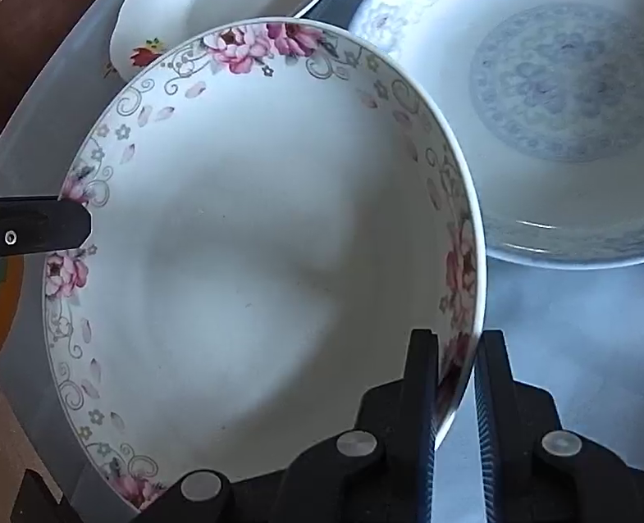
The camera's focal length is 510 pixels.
**Question:** Checking: how far is the spot at column 547, row 72 from my camera right now, in cm? A rough figure will do. Don't use digits.
**Answer:** Eighteen centimetres

**Question:** Is it the spot at column 129, row 11 or the spot at column 166, row 211 that's farther from the camera?
**Answer:** The spot at column 129, row 11

**Question:** how far the spot at column 547, row 72 from the spot at column 428, row 240
[cm] A rough figure will do. Don't use digits.
**Answer:** Ten centimetres

**Question:** Quick sanity check: the spot at column 628, row 422 more than 6 centimetres out from the camera? Write 1 for yes and 0 for no.
**Answer:** 1

